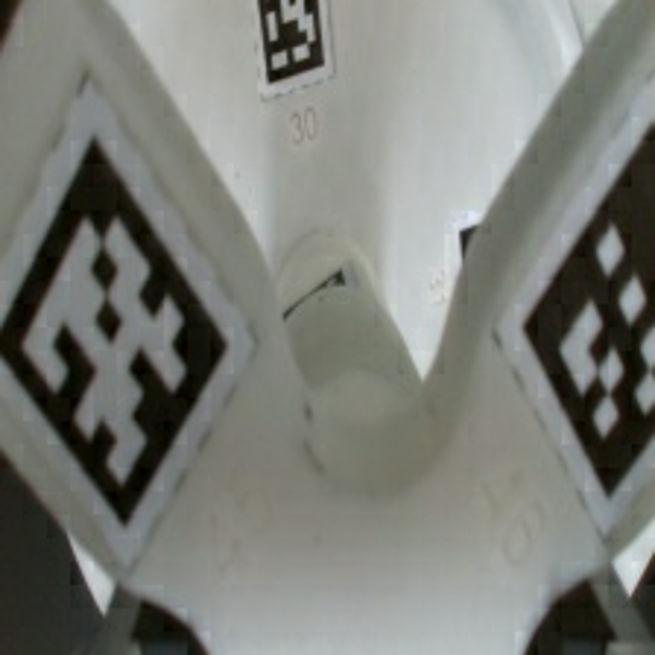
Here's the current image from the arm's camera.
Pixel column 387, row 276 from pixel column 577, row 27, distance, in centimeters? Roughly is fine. 8cm
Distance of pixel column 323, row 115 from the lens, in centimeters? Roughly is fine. 16cm
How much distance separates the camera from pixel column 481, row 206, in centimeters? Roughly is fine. 17cm
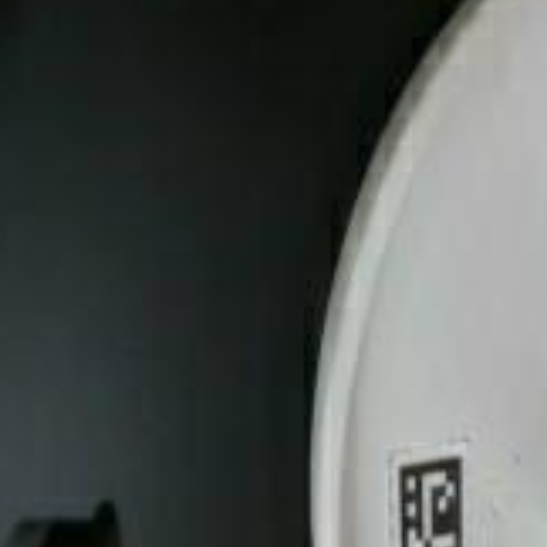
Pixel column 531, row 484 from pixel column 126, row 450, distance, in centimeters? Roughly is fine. 13cm
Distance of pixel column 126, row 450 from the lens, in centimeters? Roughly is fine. 17cm
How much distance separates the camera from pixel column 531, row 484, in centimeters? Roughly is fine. 17cm
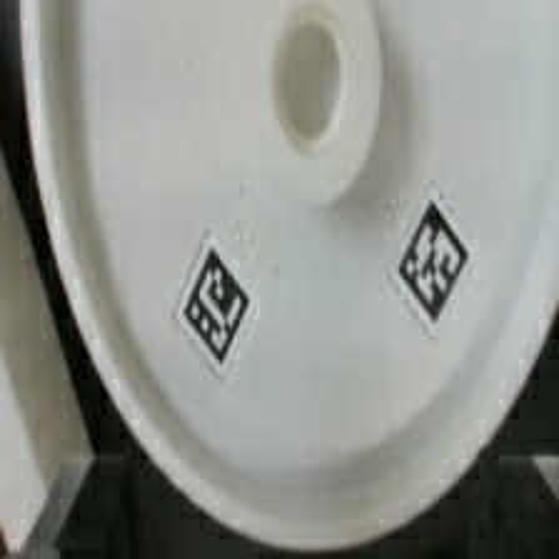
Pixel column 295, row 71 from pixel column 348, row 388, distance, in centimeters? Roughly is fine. 8cm
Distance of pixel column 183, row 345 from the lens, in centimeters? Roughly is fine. 17cm
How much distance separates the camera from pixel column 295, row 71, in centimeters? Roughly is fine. 15cm
